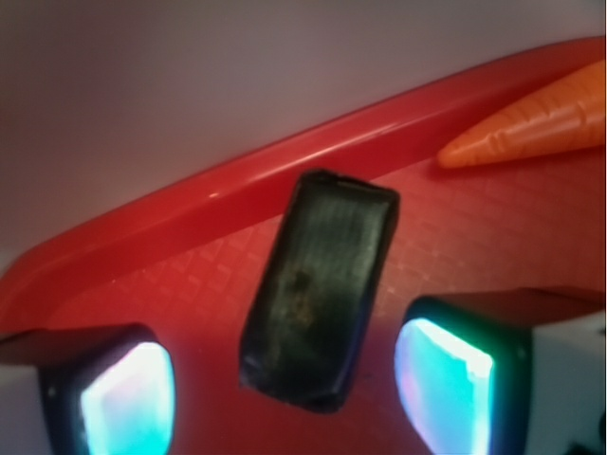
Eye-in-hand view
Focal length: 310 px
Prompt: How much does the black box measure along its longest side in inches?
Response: It's 1.8 in long.

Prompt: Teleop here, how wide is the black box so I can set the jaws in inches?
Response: That'd be about 0.9 in.

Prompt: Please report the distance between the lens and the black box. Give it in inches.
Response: Somewhere near 2.4 in.

